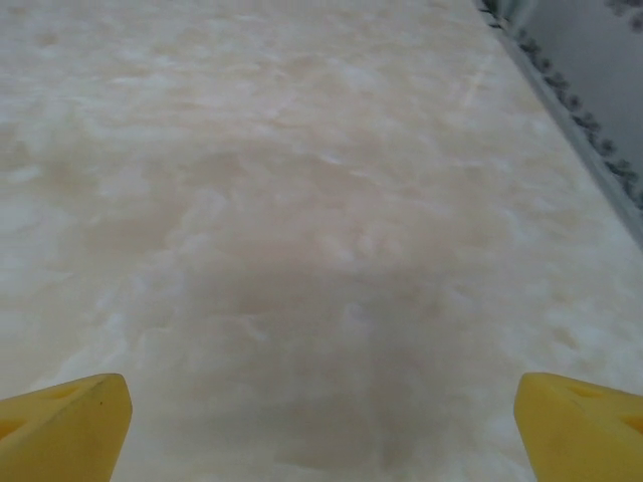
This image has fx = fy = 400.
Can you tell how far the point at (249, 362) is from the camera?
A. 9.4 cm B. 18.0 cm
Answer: B. 18.0 cm
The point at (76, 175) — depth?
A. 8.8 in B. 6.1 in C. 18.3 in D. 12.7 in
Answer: A. 8.8 in
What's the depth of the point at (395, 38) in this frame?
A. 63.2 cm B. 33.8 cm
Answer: B. 33.8 cm
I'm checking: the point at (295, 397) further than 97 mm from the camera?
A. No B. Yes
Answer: B. Yes
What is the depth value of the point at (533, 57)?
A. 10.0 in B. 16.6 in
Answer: B. 16.6 in
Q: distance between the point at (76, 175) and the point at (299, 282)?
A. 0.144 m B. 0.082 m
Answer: A. 0.144 m
